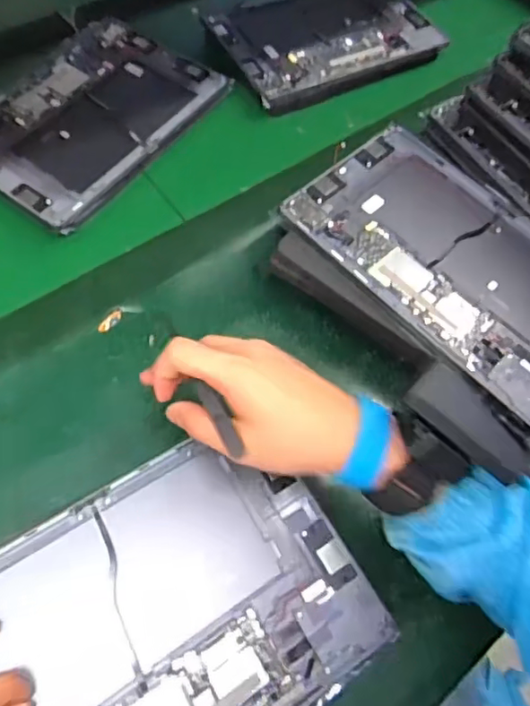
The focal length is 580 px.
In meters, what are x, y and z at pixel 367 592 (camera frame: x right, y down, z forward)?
(0.062, 0.145, 0.393)

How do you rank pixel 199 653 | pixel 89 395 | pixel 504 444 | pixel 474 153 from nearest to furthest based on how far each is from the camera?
1. pixel 504 444
2. pixel 199 653
3. pixel 89 395
4. pixel 474 153

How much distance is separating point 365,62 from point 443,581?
52.0 centimetres

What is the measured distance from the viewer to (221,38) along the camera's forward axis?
0.61 meters

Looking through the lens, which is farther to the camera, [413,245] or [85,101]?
[85,101]

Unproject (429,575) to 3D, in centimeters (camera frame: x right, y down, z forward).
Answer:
(9.2, 12.4, 36.4)

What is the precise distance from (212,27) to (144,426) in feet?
1.49

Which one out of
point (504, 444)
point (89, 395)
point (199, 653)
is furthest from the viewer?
point (89, 395)

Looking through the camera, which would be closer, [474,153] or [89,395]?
[89,395]

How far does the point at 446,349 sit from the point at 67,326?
291 millimetres

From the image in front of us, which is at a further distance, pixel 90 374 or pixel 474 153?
pixel 474 153

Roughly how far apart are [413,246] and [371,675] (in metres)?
0.31

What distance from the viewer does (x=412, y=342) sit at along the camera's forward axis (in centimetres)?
44.6

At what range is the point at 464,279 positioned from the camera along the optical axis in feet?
1.55

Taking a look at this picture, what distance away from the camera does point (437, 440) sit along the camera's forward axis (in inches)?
12.62

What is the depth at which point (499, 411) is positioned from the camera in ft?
1.41

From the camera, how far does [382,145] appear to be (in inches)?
20.57

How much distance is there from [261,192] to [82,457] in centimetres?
28.4

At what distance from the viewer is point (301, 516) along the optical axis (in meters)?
0.41

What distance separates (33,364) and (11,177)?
0.584 ft

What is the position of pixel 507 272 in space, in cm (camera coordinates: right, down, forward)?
(19.5, -6.9, 48.1)

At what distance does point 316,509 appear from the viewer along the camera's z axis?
41.0cm

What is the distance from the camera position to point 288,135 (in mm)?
592
